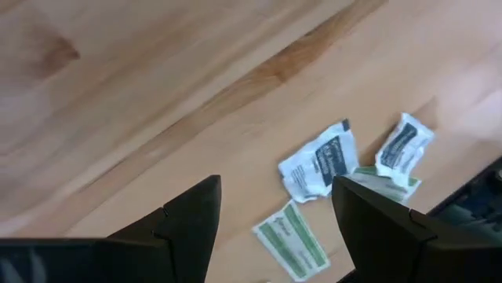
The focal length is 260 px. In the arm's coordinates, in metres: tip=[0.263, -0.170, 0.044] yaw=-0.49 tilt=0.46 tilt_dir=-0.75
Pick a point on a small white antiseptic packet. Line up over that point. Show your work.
Small white antiseptic packet: pixel (283, 232)
Going straight down, the gripper lands at: (239, 149)
Offset right in the picture ≈ 0.031 m
Offset up in the picture ≈ -0.075 m
Picture right, in the arm's axes = (cos(yaw), sin(yaw)) = (cos(-0.49), sin(-0.49)) = (0.882, -0.471)
Picture up, in the arm's axes = (-sin(yaw), cos(yaw)) = (0.471, 0.882)
Move = offset right · picture right + offset up · picture up = 0.031 · (0.882, -0.471) + (-0.075) · (0.471, 0.882) = (-0.008, -0.081) m
New position = tip + move = (0.263, -0.170) + (-0.008, -0.081) = (0.255, -0.251) m
Distance to move = √((-0.008)² + (-0.081)²) = 0.081 m
Lined up before the move (within 0.02 m)? 0.081 ≥ 0.02, so no
